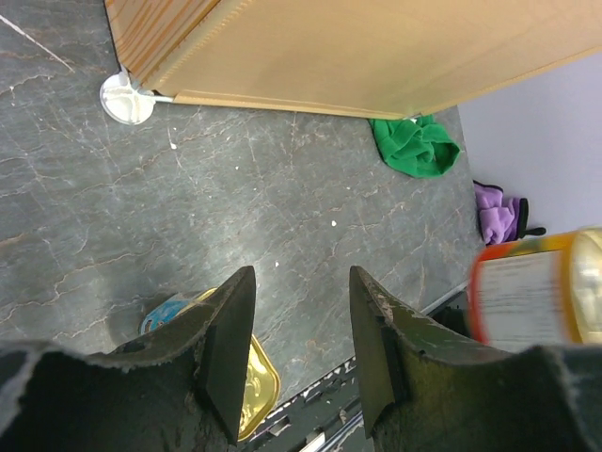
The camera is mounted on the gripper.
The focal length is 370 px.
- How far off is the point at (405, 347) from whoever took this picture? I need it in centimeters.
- Approximately 7.0 centimeters
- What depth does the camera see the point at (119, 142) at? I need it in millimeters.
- Approximately 262 millimeters
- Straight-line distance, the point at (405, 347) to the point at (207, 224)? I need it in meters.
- Approximately 0.255 meters
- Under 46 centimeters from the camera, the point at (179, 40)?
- Yes
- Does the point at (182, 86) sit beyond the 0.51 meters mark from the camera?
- No
